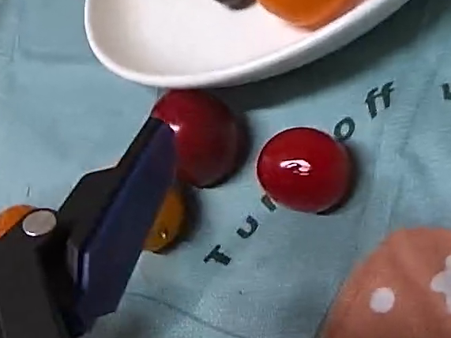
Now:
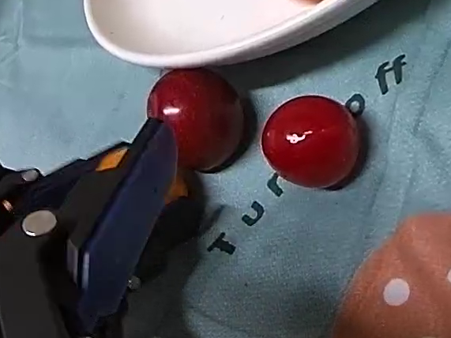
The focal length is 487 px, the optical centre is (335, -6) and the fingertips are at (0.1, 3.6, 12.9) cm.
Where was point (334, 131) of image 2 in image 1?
[324, 155]
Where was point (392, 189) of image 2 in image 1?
[379, 206]
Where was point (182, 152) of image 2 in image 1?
[180, 162]
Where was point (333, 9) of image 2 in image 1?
[327, 38]
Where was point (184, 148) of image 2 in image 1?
[182, 162]
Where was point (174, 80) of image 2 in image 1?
[172, 100]
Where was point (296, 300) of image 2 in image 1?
[288, 307]
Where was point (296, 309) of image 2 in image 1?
[288, 315]
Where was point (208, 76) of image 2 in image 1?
[205, 97]
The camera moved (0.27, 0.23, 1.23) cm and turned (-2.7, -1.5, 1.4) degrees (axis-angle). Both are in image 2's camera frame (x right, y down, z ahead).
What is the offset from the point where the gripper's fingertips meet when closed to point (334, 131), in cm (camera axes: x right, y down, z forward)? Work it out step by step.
Match in image 1: (324, 155)
Lens distortion: small
Without the rotation = (324, 155) rotated by (2.7, 1.5, -1.4) degrees = (340, 130)
Disparity in x = 340 - 334 = 6 px, too small to triangulate
Depth by eye ≈ 14.7 cm
Right of the camera = (x - centre x) * depth / focal length = (334 - 335) * 14.7 / 487 = 0.0 cm
Down from the camera = (y - centre y) * depth / focal length = (131 - (-6)) * 14.7 / 487 = 4.1 cm
Offset = (right, down, depth) - fingertips = (0.0, 4.1, 14.7) - (0.1, 3.6, 12.9) = (-0.1, 0.5, 1.8) cm
Between the fingers? no
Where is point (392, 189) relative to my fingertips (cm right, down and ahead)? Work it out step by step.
Match in image 1: (379, 206)
Lens distortion: too large to triangulate
Depth by eye ≈ 14.3 cm
Right of the camera ≈ 1.8 cm
Down from the camera ≈ 6.1 cm
Offset = (right, down, depth) - fingertips = (1.8, 6.1, 14.3) - (0.1, 3.6, 12.9) = (1.7, 2.5, 1.4) cm
Between the fingers? no
